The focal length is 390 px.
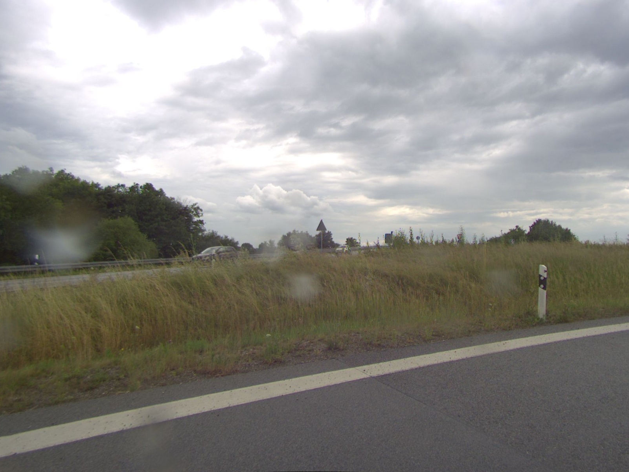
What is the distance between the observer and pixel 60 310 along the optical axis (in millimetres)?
7010

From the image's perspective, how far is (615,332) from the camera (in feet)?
21.1

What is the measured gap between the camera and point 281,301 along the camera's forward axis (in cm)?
924

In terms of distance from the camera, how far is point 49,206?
1397 inches

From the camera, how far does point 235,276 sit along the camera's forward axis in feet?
34.0

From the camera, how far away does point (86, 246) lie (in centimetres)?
4200

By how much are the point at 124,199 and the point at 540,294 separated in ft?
252

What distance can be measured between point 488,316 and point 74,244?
163 feet

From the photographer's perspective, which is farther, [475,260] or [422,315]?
[475,260]

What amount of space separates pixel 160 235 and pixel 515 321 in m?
71.0

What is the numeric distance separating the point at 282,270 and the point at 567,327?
22.9 feet

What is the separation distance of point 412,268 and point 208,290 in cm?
672

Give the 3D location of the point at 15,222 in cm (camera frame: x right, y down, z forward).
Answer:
(-2563, -108, 3318)

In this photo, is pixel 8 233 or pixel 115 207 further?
pixel 115 207

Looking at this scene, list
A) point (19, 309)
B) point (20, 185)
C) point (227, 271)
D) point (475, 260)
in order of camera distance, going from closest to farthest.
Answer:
point (19, 309), point (227, 271), point (475, 260), point (20, 185)

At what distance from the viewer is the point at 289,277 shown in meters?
10.2

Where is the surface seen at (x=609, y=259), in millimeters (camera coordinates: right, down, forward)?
(12533, 974, 16457)

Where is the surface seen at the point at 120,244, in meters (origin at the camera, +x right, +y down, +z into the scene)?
(-22.41, 0.89, 44.80)

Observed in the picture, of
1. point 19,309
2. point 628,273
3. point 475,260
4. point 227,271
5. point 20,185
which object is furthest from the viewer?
point 20,185

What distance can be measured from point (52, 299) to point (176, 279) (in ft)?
8.30

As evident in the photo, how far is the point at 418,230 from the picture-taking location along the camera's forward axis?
28492mm

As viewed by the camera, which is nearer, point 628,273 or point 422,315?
point 422,315

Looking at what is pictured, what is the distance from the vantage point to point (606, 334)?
6354 mm
